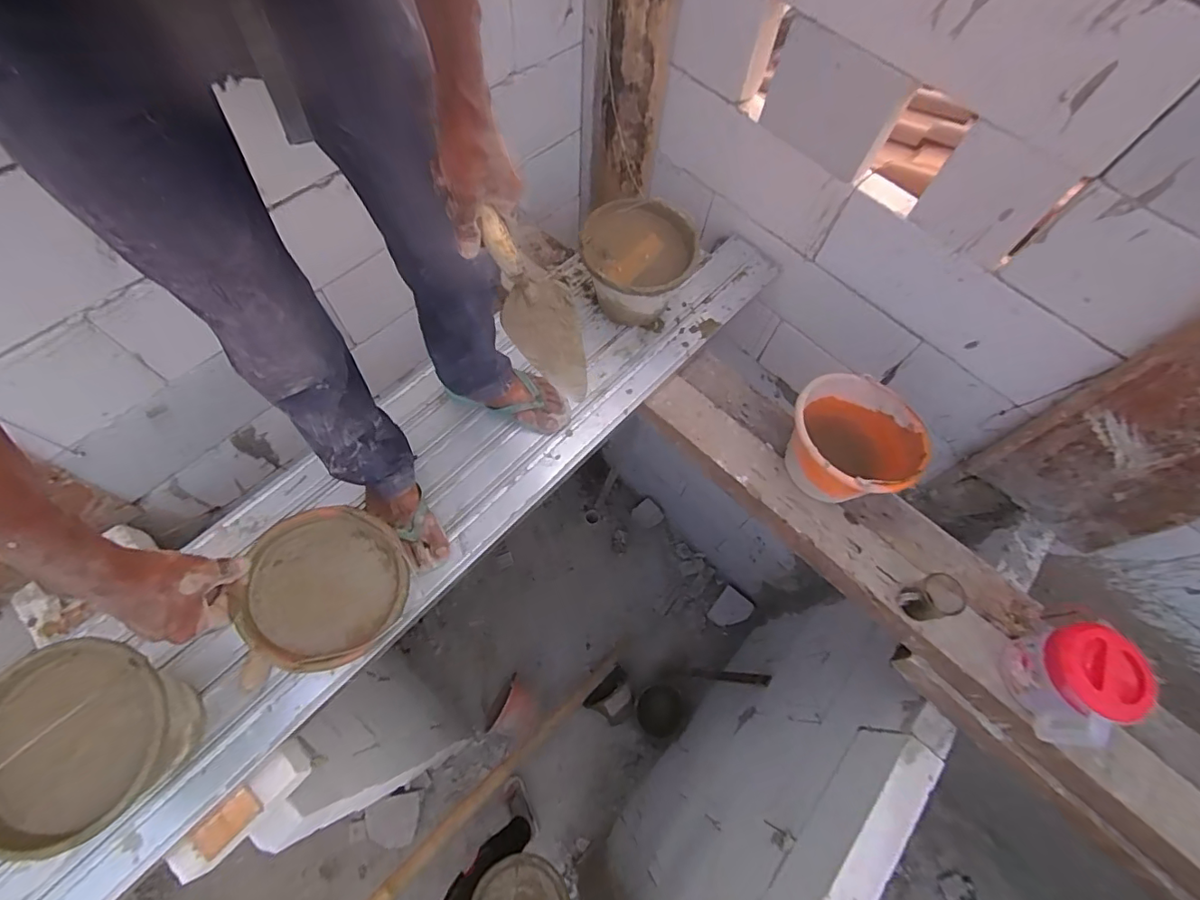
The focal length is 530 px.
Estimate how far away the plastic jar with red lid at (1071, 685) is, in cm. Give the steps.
Endpoints: (1006, 683), (1158, 683)
True size ≈ 24.4 cm
Size in the image = 1158 - 1006 = 152 px
Depth = focal length × true size / size in the image = 530 × 24.4 / 152 = 85.1 cm
